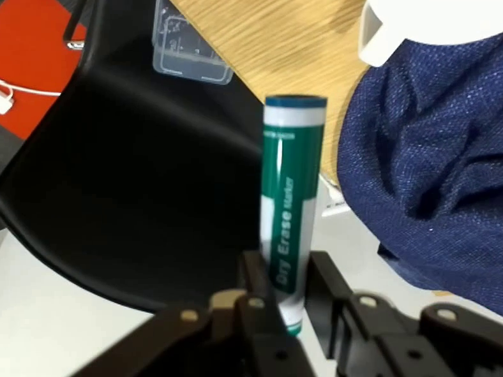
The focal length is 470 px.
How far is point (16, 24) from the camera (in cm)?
123.4
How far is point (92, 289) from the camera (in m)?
0.658
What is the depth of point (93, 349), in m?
1.213
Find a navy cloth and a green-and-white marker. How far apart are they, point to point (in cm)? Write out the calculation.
Navy cloth: at (470, 142), depth ≈ 35.6 cm
Green-and-white marker: at (294, 112), depth ≈ 13.2 cm
Gap in the image plane ≈ 18.3 cm
Depth gap = 35.6 - 13.2 = 22.4 cm
Distance = √(gap in the image plane² + depth gap²) = √(18.3² + 22.4²) = 28.9 cm
